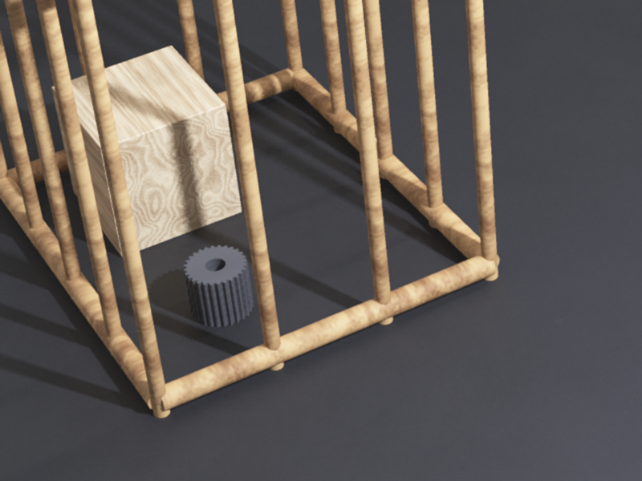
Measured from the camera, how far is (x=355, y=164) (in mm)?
939

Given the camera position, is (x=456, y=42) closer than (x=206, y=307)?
No

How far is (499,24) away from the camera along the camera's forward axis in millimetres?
1025

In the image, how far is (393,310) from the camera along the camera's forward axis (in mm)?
840

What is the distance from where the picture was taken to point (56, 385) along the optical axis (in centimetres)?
83.4

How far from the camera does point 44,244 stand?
89.4 cm

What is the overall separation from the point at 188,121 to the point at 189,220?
5.1 cm

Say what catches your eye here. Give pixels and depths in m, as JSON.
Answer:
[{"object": "block", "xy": [160, 147], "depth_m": 0.878}]

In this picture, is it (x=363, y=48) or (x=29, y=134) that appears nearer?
(x=363, y=48)

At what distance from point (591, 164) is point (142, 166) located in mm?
206

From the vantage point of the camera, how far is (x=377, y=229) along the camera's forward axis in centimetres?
81.4

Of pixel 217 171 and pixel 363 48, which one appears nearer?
pixel 363 48

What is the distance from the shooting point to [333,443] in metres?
0.790

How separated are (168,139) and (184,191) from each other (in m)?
0.029

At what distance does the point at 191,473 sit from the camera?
30.87 inches

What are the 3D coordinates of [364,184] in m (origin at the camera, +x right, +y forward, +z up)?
(0.017, 0.802, 0.022)

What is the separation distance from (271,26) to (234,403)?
291 millimetres

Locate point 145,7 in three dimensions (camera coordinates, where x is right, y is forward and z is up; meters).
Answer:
(-0.094, 1.073, 0.124)
